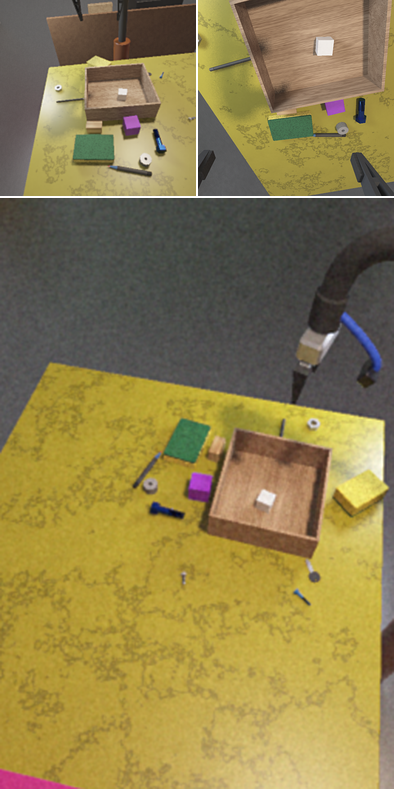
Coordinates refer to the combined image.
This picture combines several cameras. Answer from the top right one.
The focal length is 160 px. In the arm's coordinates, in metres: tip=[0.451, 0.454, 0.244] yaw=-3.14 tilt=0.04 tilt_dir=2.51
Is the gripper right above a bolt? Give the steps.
Bolt: at (361, 112)
Where the gripper would land: (287, 43)
Gap right in the picture ≈ 0.191 m
Gap up in the picture ≈ -0.164 m
Picture right, in the arm's axes = (cos(yaw), sin(yaw)) = (cos(-3.14), sin(-3.14)) = (-1.000, -0.002)
Picture up, in the arm's axes = (-sin(yaw), cos(yaw)) = (0.002, -1.000)
Move = gap right · picture right + gap up · picture up = 0.191 · (-1.000, -0.002) + (-0.164) · (0.002, -1.000) = (-0.191, 0.164) m
New position = tip + move = (0.451, 0.454) + (-0.191, 0.164) = (0.260, 0.618) m
Distance to move = √((-0.191)² + 0.164²) = 0.252 m
Lined up (within 0.02 m)? 0.252 ≥ 0.02, so no
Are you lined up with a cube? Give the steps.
Cube: at (334, 107)
Where the gripper would land: (287, 43)
Gap right in the picture ≈ 0.112 m
Gap up in the picture ≈ -0.133 m
Picture right, in the arm's axes = (cos(yaw), sin(yaw)) = (cos(-3.14), sin(-3.14)) = (-1.000, -0.002)
Picture up, in the arm's axes = (-sin(yaw), cos(yaw)) = (0.002, -1.000)
Move = gap right · picture right + gap up · picture up = 0.112 · (-1.000, -0.002) + (-0.133) · (0.002, -1.000) = (-0.112, 0.133) m
New position = tip + move = (0.451, 0.454) + (-0.112, 0.133) = (0.339, 0.587) m
Distance to move = √((-0.112)² + 0.133²) = 0.174 m
Lined up (within 0.02 m)? 0.174 ≥ 0.02, so no
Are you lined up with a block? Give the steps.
Block: at (324, 45)
Where the gripper would land: (287, 43)
Gap right in the picture ≈ 0.072 m
Gap up in the picture ≈ 0.004 m
Picture right, in the arm's axes = (cos(yaw), sin(yaw)) = (cos(-3.14), sin(-3.14)) = (-1.000, -0.002)
Picture up, in the arm's axes = (-sin(yaw), cos(yaw)) = (0.002, -1.000)
Move = gap right · picture right + gap up · picture up = 0.072 · (-1.000, -0.002) + 0.004 · (0.002, -1.000) = (-0.072, -0.004) m
New position = tip + move = (0.451, 0.454) + (-0.072, -0.004) = (0.379, 0.450) m
Distance to move = √((-0.072)² + (-0.004)²) = 0.072 m
Lined up (within 0.02 m)? 0.072 ≥ 0.02, so no
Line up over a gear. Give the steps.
Gear: at (342, 128)
Where the gripper would land: (287, 43)
Gap right in the picture ≈ 0.152 m
Gap up in the picture ≈ -0.220 m
Picture right, in the arm's axes = (cos(yaw), sin(yaw)) = (cos(-3.14), sin(-3.14)) = (-1.000, -0.002)
Picture up, in the arm's axes = (-sin(yaw), cos(yaw)) = (0.002, -1.000)
Move = gap right · picture right + gap up · picture up = 0.152 · (-1.000, -0.002) + (-0.220) · (0.002, -1.000) = (-0.152, 0.220) m
New position = tip + move = (0.451, 0.454) + (-0.152, 0.220) = (0.299, 0.674) m
Distance to move = √((-0.152)² + 0.220²) = 0.267 m
Already lined up (within 0.02 m)? 0.267 ≥ 0.02, so no
